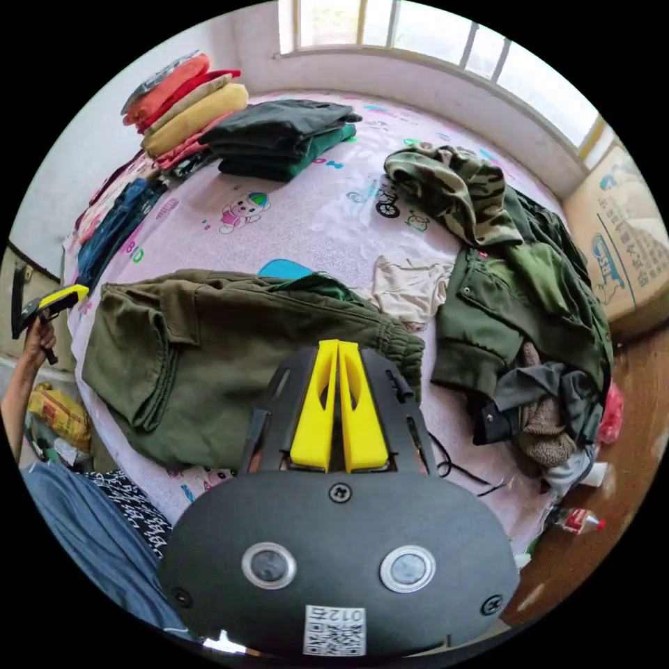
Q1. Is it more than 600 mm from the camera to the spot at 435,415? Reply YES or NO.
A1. NO

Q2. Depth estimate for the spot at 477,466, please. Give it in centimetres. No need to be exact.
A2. 30

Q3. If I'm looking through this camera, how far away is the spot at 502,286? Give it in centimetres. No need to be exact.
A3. 32

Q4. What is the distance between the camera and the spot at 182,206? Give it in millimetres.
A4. 418

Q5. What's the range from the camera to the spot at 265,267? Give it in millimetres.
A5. 375

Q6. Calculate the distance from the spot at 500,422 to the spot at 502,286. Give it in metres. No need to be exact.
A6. 0.28

